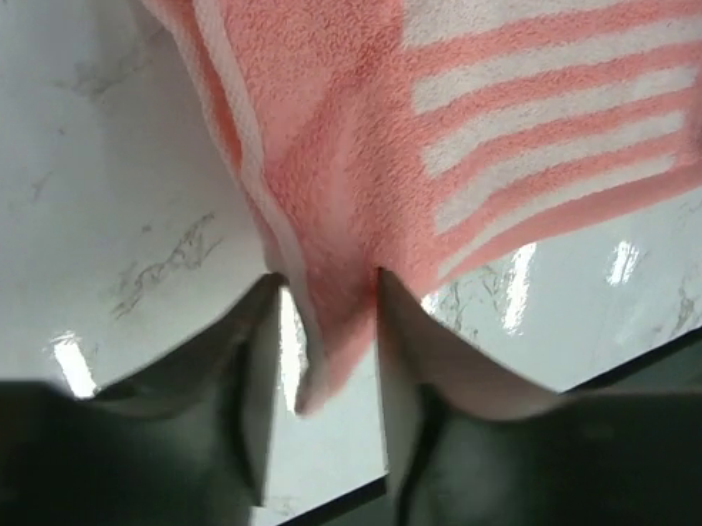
1. How far do I need to slide sideways to line up with the pink towel at 455,67?
With respect to the gripper tips, the lateral displacement of the pink towel at 455,67 is 36 millimeters to the right.
2. How far forward until the jaws are level with the pink towel at 455,67?
Along the gripper's pointing direction, the pink towel at 455,67 lies ahead of the fingertips by 48 millimeters.
